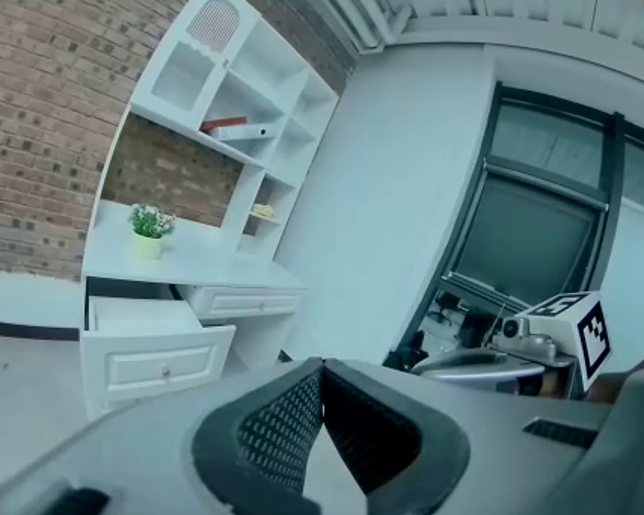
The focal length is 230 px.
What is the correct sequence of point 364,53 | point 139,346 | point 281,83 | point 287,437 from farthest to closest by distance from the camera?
point 364,53 > point 281,83 > point 139,346 > point 287,437

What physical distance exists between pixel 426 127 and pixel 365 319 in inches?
49.71

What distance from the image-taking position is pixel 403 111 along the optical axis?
4.407ft

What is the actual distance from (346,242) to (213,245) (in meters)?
0.806

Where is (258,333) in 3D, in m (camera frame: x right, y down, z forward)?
(-0.419, 0.504, 1.453)

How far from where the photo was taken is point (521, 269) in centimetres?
116.9

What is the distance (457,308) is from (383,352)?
599 mm

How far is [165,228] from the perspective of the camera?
75.5 cm

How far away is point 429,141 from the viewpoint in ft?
4.056

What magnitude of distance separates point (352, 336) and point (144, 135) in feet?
5.261

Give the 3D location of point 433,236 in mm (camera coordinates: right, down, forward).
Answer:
(616, -113, 1184)

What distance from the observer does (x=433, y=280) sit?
1355 millimetres

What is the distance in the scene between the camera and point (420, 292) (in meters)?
1.240

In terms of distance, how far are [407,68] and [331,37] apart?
2.154 ft

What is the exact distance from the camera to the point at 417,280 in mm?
1206

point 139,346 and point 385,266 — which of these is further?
point 385,266

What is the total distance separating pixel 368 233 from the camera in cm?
139.0

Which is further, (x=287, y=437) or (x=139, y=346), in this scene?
(x=139, y=346)

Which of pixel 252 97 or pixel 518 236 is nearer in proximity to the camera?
pixel 252 97

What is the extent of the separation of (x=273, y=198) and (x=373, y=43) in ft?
4.670

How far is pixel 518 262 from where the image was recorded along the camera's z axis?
46.60 inches

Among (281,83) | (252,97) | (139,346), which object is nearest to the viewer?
(139,346)

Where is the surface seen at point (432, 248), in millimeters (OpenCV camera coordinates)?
(604, -47, 1183)
